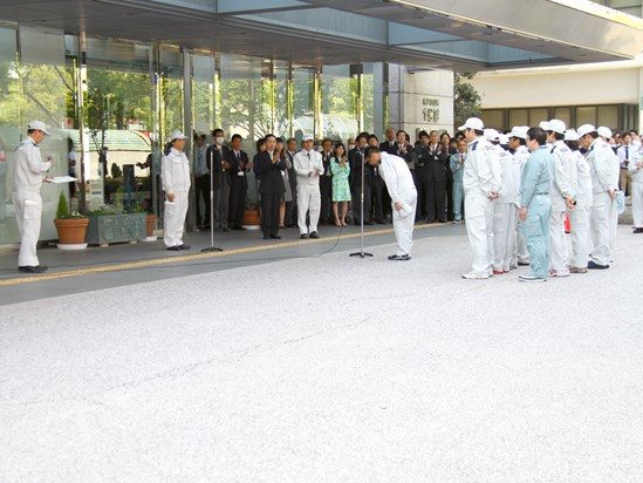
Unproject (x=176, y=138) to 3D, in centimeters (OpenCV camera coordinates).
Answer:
(-247, -174, 1684)

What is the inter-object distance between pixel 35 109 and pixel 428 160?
9.37 meters

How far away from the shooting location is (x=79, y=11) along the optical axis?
1491 cm

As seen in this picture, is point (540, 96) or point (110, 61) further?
point (540, 96)

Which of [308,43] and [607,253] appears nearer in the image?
[607,253]

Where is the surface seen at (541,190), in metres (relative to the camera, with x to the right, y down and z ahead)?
(2.82, -0.65, 12.78)

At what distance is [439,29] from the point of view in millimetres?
17686

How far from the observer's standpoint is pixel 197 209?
2079 cm

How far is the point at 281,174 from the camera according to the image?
1891 cm

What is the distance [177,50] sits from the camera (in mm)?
19766

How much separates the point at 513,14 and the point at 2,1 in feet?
29.0

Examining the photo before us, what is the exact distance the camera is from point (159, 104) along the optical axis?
63.6 feet

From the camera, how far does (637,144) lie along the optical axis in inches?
800

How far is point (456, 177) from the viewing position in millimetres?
22555

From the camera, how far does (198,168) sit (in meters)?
20.3

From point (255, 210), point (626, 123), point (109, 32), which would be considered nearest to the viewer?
point (109, 32)

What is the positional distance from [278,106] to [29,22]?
26.1 feet

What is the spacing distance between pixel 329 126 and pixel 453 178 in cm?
368

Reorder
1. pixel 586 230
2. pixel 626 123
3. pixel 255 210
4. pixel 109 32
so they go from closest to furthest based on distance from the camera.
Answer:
1. pixel 586 230
2. pixel 109 32
3. pixel 255 210
4. pixel 626 123

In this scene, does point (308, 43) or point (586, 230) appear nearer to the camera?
point (586, 230)

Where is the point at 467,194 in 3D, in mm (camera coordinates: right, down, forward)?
(1942, -630, 13225)

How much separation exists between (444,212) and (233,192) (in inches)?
199

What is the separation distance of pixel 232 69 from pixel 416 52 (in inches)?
161
